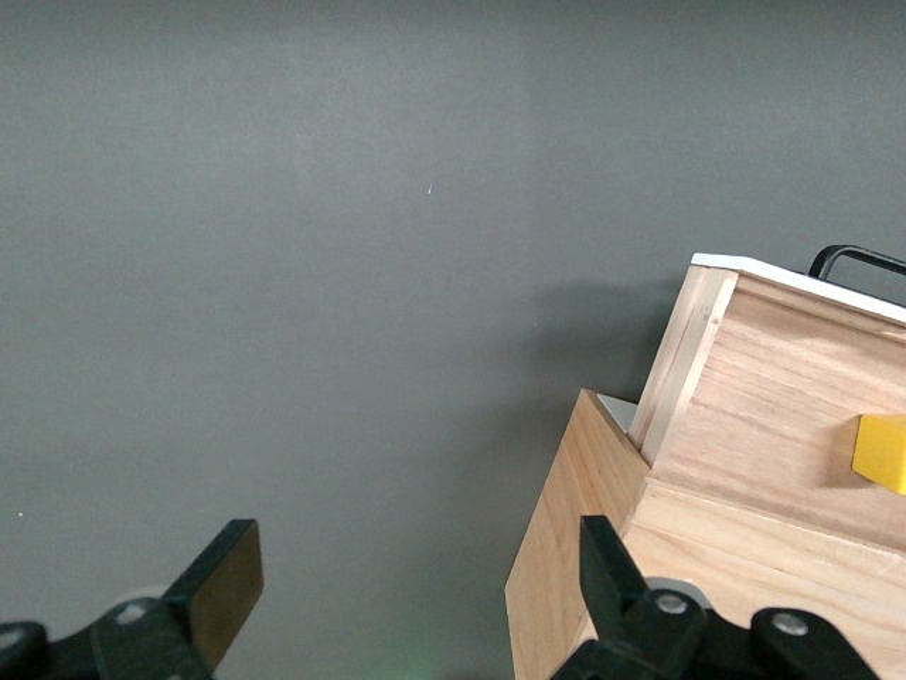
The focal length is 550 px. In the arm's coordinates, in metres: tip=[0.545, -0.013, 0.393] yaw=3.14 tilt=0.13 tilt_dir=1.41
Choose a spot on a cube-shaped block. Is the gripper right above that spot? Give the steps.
Cube-shaped block: pixel (879, 461)
Going straight down, the gripper lands at: (454, 323)
Error right in the image ~ 0.335 m
Error up in the image ~ -0.090 m
Image right, in the arm's axes = (cos(yaw), sin(yaw)) = (cos(3.14), sin(3.14)) = (-1.000, 0.002)
Image up, in the arm's axes = (-sin(yaw), cos(yaw)) = (-0.002, -1.000)
Move = error right * image right + error up * image up = 0.335 * (-1.000, 0.002) + (-0.090) * (-0.002, -1.000) = (-0.335, 0.091) m
Goal = tip + move = (0.545, -0.013) + (-0.335, 0.091) = (0.210, 0.078) m
Distance to move = sqrt((-0.335)**2 + 0.091**2) = 0.347 m
Lined up (within 0.02 m)? 0.347 >= 0.02, so no
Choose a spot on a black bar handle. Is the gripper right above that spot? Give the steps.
Black bar handle: pixel (831, 254)
Going straight down, the gripper lands at: (454, 323)
Error right in the image ~ 0.276 m
Error up in the image ~ 0.071 m
Image right, in the arm's axes = (cos(yaw), sin(yaw)) = (cos(3.14), sin(3.14)) = (-1.000, 0.002)
Image up, in the arm's axes = (-sin(yaw), cos(yaw)) = (-0.002, -1.000)
Move = error right * image right + error up * image up = 0.276 * (-1.000, 0.002) + 0.071 * (-0.002, -1.000) = (-0.276, -0.070) m
Goal = tip + move = (0.545, -0.013) + (-0.276, -0.070) = (0.269, -0.083) m
Distance to move = sqrt((-0.276)**2 + (-0.070)**2) = 0.285 m
Lined up (within 0.02 m)? 0.285 >= 0.02, so no
